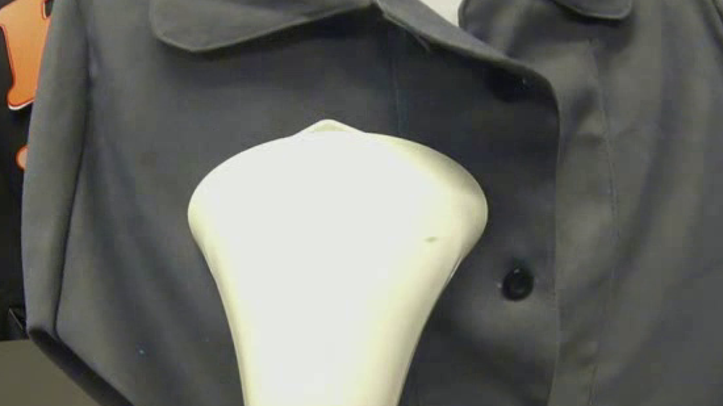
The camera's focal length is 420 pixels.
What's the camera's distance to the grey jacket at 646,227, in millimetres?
201 mm

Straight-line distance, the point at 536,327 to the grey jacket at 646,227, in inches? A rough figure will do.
4 in

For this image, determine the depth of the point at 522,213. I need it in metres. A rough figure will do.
0.20 m

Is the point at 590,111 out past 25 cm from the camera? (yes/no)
no

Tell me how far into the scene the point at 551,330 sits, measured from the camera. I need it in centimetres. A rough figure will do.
20 cm

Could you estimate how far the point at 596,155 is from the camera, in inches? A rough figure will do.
8 in

